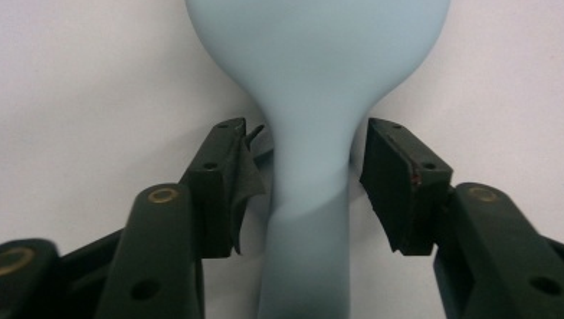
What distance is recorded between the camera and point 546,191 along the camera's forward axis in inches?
4.27

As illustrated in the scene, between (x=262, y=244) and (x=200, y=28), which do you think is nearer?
(x=200, y=28)

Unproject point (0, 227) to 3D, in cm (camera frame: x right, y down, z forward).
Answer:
(-9.6, 2.3, 10.8)

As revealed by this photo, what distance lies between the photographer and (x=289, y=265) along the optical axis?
8.2 centimetres

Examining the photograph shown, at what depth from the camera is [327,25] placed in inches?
2.92

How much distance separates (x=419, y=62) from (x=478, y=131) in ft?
0.160

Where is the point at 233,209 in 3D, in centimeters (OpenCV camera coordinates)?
(-1.2, 1.2, 7.7)

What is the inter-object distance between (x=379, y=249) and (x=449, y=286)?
0.137 feet

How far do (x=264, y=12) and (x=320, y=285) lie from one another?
0.227 ft

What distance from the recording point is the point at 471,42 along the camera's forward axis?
11.3cm

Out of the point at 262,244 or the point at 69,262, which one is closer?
the point at 69,262

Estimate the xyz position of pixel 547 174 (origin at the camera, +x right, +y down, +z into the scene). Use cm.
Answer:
(9.6, 0.5, 10.9)

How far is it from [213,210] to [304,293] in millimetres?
32

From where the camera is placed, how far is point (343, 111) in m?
0.082

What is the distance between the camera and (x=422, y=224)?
0.242ft

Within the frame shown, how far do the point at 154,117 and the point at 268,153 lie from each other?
0.142ft

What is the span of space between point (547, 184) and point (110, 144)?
0.156 meters

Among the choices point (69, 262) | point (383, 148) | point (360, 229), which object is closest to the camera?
point (69, 262)

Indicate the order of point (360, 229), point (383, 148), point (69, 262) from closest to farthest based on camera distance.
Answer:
point (69, 262) → point (383, 148) → point (360, 229)

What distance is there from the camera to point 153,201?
0.068 meters

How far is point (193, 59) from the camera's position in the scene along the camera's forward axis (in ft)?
0.370

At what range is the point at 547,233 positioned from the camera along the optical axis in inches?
4.22

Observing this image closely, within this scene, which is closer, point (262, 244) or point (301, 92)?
point (301, 92)
